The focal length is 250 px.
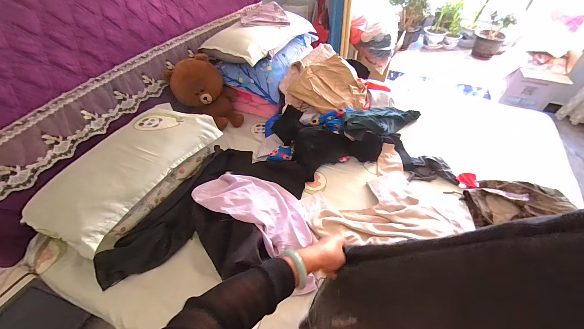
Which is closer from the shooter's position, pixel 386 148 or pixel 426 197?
pixel 426 197

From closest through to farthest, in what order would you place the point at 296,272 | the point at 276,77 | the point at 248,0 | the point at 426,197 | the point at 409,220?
the point at 296,272 < the point at 409,220 < the point at 426,197 < the point at 276,77 < the point at 248,0

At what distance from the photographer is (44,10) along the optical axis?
1000mm

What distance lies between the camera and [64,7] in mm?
1039

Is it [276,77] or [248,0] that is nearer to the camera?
[276,77]

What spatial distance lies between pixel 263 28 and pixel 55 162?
1.166 meters

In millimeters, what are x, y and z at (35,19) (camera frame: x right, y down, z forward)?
(-1005, -568, 983)

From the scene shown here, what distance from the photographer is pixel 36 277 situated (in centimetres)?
96.8

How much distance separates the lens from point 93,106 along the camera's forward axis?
1.113m

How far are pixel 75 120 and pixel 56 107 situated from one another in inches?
3.00

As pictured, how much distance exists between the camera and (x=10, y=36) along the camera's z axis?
934 mm

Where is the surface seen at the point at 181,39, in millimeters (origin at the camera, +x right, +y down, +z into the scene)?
(-624, -708, 1422)

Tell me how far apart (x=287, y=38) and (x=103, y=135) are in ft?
3.595

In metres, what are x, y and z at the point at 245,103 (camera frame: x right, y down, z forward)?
(-0.282, -0.369, 1.532)

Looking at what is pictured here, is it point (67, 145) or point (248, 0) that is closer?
point (67, 145)

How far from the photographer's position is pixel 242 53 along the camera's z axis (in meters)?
1.264

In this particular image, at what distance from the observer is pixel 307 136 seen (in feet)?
4.062

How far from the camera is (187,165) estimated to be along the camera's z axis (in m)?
1.135

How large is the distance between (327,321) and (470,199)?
2.894ft

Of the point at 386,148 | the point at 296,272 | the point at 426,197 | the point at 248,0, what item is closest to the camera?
the point at 296,272

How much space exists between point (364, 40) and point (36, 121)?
247.8 centimetres

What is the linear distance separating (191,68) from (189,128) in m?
0.425

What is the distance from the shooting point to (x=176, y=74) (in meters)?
1.339
